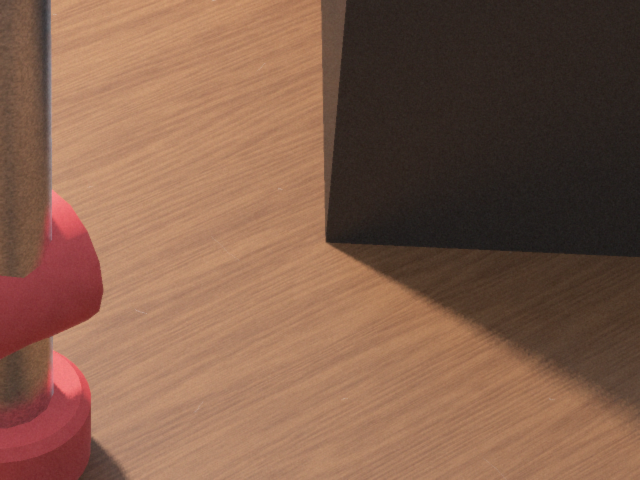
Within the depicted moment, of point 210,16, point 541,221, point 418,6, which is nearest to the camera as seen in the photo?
point 418,6

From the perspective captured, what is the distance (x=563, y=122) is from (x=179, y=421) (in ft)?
0.736

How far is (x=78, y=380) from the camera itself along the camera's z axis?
983 mm

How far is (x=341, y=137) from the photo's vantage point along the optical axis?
1.086 m

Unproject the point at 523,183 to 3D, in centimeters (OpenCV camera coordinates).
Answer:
(9.4, -2.6, 110.3)

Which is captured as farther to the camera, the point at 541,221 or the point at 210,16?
the point at 210,16

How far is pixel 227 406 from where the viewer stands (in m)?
1.028

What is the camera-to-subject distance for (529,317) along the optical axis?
3.575 ft

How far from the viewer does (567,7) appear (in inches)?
41.10

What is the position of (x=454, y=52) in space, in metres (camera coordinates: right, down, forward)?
(0.060, -0.083, 1.058)

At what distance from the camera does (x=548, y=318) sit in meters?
1.090

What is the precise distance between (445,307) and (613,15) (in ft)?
0.507

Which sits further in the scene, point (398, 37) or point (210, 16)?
point (210, 16)

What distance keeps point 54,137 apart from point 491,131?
0.228 m

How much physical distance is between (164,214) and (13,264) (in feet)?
0.753

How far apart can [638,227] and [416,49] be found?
0.482ft

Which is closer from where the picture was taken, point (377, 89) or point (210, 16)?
point (377, 89)

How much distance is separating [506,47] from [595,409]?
6.48 inches

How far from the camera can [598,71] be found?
1.065 m

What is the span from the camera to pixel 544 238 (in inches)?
44.21

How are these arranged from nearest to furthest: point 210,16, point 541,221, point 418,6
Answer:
point 418,6 < point 541,221 < point 210,16

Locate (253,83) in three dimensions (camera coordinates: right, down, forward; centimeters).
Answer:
(-3.4, -8.0, 122.4)

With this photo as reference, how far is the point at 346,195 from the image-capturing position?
3.630 ft
